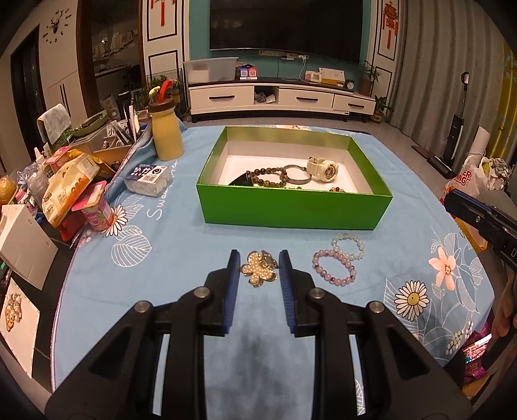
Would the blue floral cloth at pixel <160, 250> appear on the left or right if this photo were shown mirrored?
right
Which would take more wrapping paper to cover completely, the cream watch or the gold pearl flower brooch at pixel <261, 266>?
the cream watch
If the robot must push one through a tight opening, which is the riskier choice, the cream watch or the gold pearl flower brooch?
the cream watch
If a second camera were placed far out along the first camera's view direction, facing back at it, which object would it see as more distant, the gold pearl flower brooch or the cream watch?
the gold pearl flower brooch
